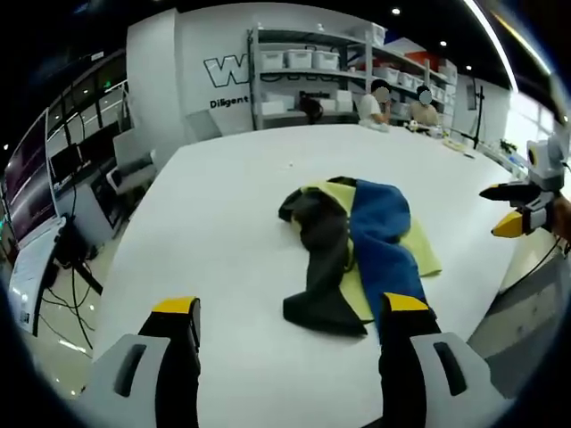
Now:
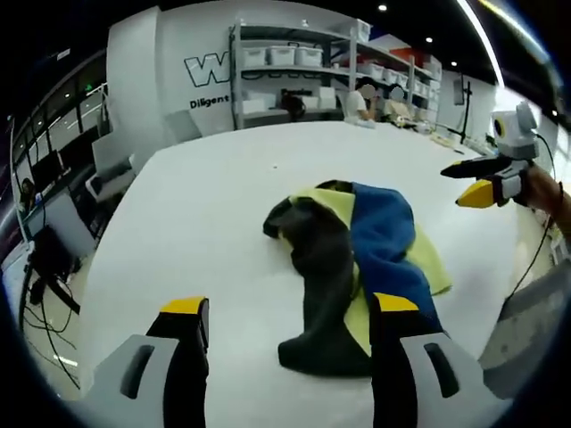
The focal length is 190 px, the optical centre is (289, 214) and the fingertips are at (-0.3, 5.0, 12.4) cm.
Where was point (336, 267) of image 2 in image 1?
[334, 242]
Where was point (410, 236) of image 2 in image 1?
[405, 226]
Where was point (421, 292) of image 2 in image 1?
[409, 271]
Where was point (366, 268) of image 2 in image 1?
[360, 246]
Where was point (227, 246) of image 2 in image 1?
[246, 227]
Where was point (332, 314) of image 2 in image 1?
[328, 277]
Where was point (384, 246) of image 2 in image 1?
[377, 229]
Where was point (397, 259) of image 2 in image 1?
[389, 241]
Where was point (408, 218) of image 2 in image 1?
[404, 210]
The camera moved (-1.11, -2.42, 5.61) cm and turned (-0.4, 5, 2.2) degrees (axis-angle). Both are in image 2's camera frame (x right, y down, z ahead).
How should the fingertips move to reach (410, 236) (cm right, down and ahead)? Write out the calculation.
Same point in image 1: (405, 226)
Lens distortion: too large to triangulate
Depth ≈ 25.6 cm
Right of the camera ≈ 19.3 cm
Down from the camera ≈ 3.6 cm
Offset = (right, down, depth) - fingertips = (19.3, 3.6, 25.6) - (-0.3, 5.0, 12.4) = (19.6, -1.4, 13.2) cm
If I closed now, would that point be between the fingertips? no
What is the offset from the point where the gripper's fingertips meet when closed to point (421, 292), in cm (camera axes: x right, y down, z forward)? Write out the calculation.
Same point in image 1: (409, 271)
Lens distortion: too large to triangulate
Depth ≈ 17.0 cm
Right of the camera ≈ 15.6 cm
Down from the camera ≈ 9.2 cm
Offset = (right, down, depth) - fingertips = (15.6, 9.2, 17.0) - (-0.3, 5.0, 12.4) = (15.9, 4.2, 4.6) cm
If I closed now, would that point be between the fingertips? no
